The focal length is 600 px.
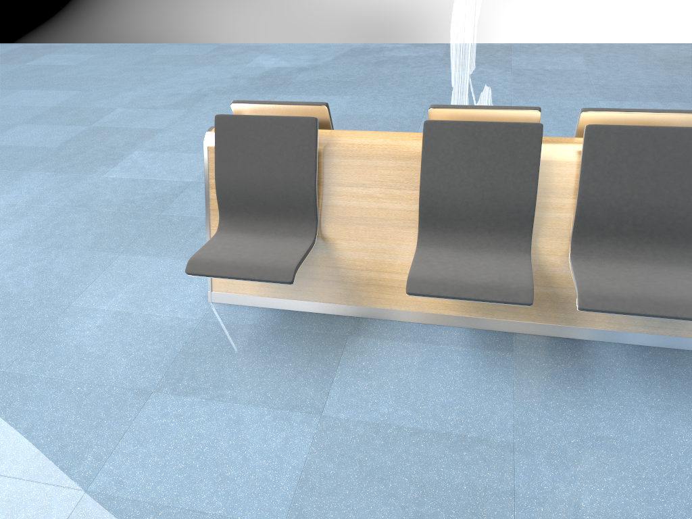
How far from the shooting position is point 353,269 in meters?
2.84

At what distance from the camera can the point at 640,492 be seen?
6.60ft

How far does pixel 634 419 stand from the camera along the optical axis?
2.27 metres

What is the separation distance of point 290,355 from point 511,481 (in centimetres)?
108

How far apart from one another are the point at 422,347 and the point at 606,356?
785mm

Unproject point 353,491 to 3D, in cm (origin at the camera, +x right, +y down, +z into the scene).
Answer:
(2, 80, 207)

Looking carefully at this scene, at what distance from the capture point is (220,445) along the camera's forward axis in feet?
7.47

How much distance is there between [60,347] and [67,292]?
46 centimetres

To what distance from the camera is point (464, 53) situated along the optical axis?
136 inches

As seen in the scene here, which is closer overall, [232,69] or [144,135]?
[144,135]

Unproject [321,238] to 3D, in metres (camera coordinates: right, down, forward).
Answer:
(-0.12, -0.10, 2.84)

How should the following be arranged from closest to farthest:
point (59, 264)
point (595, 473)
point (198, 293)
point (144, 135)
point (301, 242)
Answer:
point (595, 473) → point (301, 242) → point (198, 293) → point (59, 264) → point (144, 135)

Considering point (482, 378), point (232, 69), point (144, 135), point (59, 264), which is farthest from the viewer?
point (232, 69)

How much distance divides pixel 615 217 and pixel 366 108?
3.32 metres

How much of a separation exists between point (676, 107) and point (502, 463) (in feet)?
13.6

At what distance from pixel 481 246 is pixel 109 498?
1759 mm

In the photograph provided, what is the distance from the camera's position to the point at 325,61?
6833mm

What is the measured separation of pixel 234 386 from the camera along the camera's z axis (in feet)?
8.32

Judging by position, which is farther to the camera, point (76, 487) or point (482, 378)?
point (482, 378)

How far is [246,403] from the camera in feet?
8.04

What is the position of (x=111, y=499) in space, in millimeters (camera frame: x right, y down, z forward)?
(-821, 840, 2100)

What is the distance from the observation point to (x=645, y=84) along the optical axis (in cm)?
557
